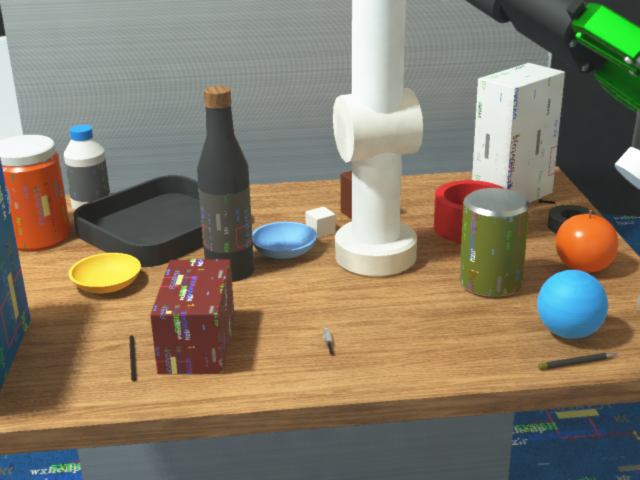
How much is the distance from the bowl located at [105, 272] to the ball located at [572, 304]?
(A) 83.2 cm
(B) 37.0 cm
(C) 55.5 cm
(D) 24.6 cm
C
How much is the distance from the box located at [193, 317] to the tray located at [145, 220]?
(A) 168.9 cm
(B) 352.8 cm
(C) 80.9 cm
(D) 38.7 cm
D
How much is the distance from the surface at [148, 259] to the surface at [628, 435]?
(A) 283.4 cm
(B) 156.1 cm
B
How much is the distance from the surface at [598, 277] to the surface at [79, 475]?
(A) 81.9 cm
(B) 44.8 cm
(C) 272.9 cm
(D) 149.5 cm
D
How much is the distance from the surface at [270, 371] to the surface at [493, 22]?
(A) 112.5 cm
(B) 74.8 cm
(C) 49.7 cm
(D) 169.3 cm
B
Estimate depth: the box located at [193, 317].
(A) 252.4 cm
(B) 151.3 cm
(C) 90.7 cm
C
